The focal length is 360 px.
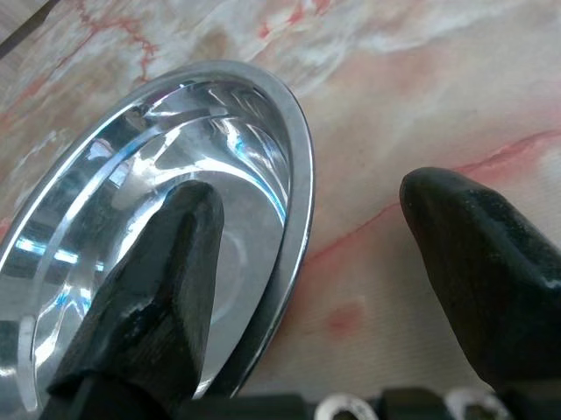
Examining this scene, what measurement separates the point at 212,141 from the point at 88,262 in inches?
3.17

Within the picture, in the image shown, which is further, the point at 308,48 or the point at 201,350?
the point at 308,48

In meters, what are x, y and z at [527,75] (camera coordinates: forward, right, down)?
(0.115, 0.081, -0.043)

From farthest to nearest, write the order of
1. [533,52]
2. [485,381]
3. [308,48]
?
[308,48], [533,52], [485,381]

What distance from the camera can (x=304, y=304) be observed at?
11.0 cm

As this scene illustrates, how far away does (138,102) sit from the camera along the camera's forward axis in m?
0.150

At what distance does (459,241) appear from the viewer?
73 mm

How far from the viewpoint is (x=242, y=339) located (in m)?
0.077

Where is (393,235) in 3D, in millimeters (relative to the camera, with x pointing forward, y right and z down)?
(106, 34, 9)

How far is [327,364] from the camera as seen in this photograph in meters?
0.096

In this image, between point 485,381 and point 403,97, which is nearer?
point 485,381

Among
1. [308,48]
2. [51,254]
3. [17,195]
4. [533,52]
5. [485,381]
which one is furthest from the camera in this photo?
[17,195]

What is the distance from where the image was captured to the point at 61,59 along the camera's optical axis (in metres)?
0.446

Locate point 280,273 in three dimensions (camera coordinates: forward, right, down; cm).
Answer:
(7.8, 0.0, 1.5)

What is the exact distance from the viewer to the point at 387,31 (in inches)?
6.42

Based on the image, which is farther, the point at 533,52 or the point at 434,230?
the point at 533,52

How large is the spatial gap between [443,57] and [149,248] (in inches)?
5.17

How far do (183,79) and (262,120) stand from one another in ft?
0.133

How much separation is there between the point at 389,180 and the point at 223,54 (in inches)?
6.68

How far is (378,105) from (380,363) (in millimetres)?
96

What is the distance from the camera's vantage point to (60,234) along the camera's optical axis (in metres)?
0.158

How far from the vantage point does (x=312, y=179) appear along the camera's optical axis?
0.086 meters
